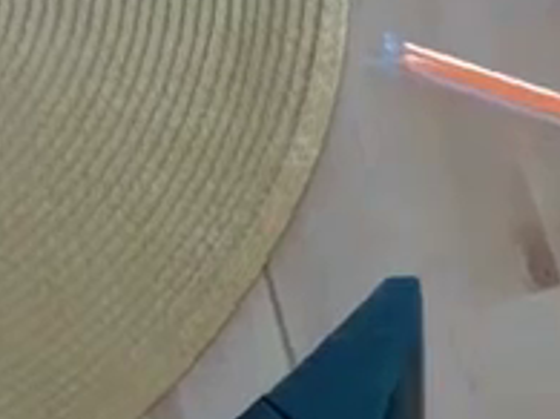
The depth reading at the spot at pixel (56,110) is 314 mm.
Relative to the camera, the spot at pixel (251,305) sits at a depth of 293 mm.
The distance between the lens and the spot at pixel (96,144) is 309 mm.
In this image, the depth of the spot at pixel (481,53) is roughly 302 mm.
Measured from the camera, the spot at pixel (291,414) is 74 mm away.
